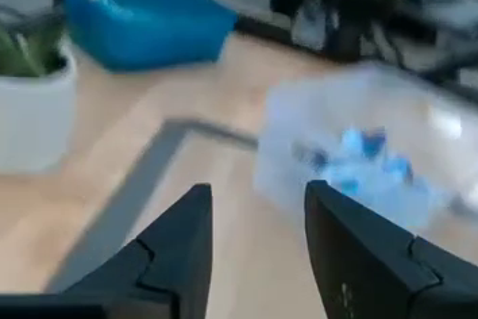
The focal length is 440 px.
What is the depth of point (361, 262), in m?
0.074
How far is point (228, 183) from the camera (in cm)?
35.9
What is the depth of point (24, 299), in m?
0.036
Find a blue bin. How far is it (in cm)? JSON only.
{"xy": [145, 25], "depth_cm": 46.6}
